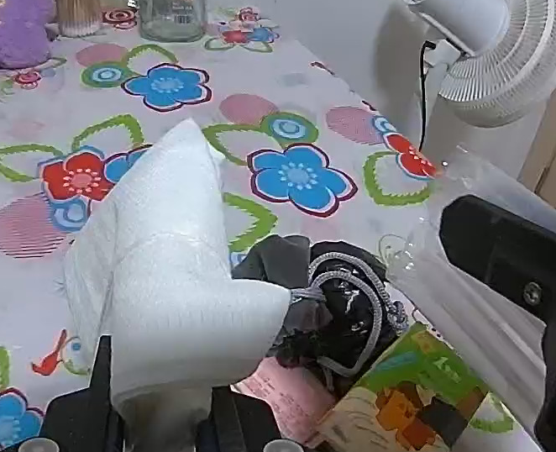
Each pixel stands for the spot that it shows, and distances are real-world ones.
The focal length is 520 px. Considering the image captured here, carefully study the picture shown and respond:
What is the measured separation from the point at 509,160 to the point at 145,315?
4.663 ft

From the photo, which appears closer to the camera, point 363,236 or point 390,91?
point 363,236

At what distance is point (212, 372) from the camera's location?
0.309 ft

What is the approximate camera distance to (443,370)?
0.740 feet

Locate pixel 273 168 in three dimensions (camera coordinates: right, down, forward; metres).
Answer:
(-0.003, -0.044, 0.396)

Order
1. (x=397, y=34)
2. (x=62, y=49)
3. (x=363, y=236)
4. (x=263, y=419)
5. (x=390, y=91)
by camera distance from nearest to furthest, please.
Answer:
(x=263, y=419) → (x=363, y=236) → (x=62, y=49) → (x=397, y=34) → (x=390, y=91)

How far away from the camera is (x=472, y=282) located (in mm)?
121

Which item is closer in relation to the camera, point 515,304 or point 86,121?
point 515,304

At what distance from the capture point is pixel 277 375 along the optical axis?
0.843ft

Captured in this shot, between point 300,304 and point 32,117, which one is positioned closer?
point 300,304

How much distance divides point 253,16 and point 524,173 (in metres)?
1.021

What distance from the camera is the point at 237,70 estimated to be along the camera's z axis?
511 mm

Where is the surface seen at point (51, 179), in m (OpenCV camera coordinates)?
(-0.167, -0.035, 0.357)

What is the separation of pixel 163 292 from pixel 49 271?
0.231 m

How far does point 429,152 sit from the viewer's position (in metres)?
1.167

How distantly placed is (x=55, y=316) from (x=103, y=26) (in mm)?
433

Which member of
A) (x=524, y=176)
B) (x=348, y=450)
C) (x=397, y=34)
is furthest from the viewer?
(x=524, y=176)

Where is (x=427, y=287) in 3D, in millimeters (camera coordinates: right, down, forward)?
(39, 16, 130)

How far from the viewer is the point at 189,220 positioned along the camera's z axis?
0.370 ft

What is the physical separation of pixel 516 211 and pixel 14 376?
0.803 feet

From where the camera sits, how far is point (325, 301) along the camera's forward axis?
256 mm

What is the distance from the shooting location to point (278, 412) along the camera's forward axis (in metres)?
0.243

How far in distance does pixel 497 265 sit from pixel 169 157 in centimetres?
8.4
